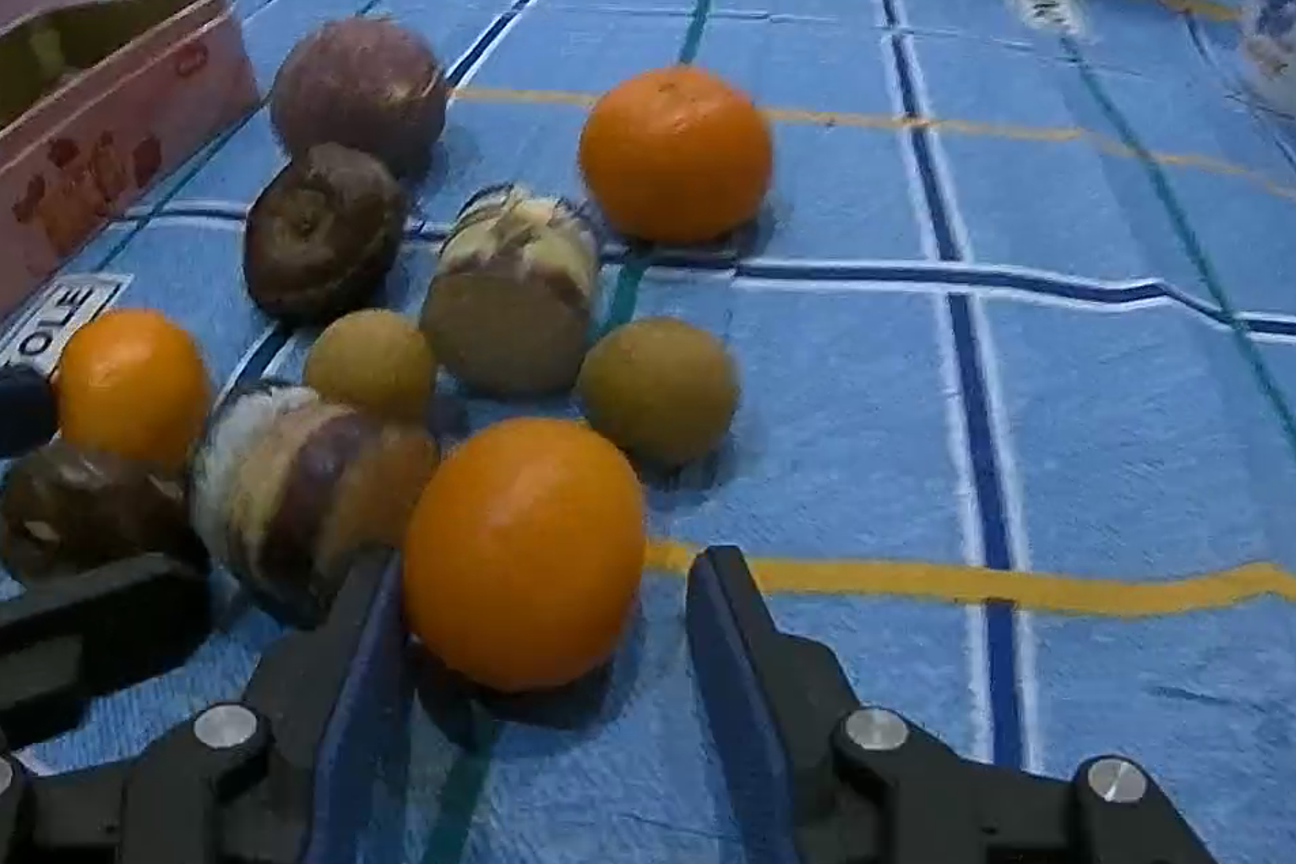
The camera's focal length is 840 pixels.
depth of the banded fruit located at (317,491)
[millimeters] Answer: 116 millimeters from the camera.
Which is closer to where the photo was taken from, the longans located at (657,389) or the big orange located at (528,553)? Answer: The big orange is nearer the lens.
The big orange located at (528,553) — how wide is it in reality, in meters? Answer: Maybe 0.03 meters.
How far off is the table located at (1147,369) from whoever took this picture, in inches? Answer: The depth is 6 inches.
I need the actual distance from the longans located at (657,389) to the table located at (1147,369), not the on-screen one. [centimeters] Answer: Best guess: 11 centimeters.
